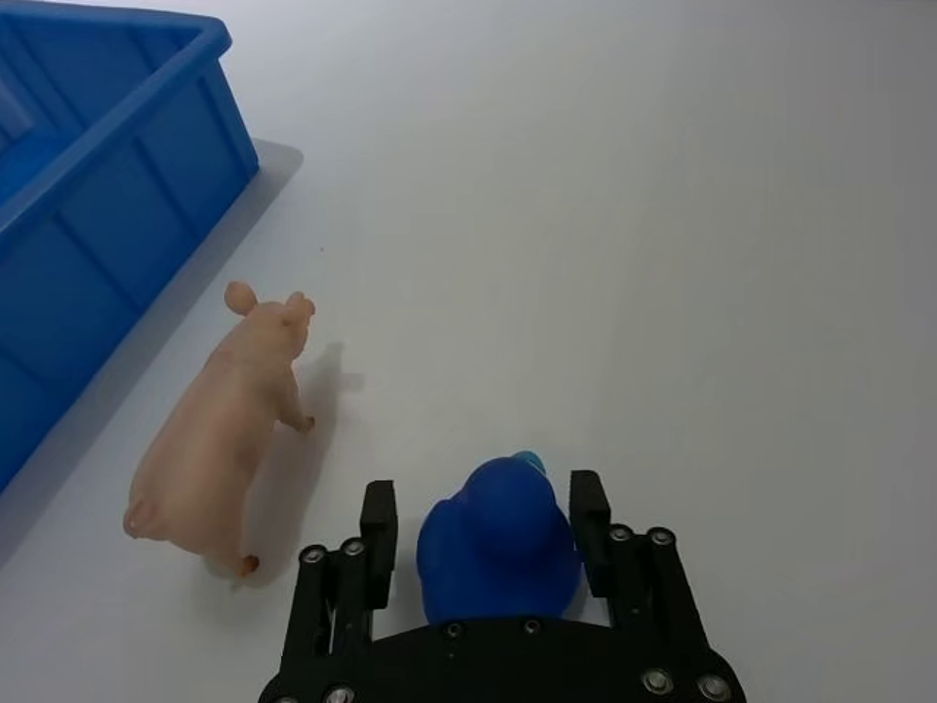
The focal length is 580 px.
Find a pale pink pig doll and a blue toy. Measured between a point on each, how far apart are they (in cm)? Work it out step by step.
Pale pink pig doll: pixel (220, 432), depth ≈ 16.2 cm
Blue toy: pixel (494, 542), depth ≈ 15.2 cm
Gap across the image ≈ 8.1 cm
Depth gap = 16.2 - 15.2 = 1.0 cm
Distance = √(gap across the image² + depth gap²) = √(8.1² + 1.0²) = 8.2 cm
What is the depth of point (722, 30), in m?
0.353
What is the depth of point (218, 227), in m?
0.285
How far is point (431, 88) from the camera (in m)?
0.345
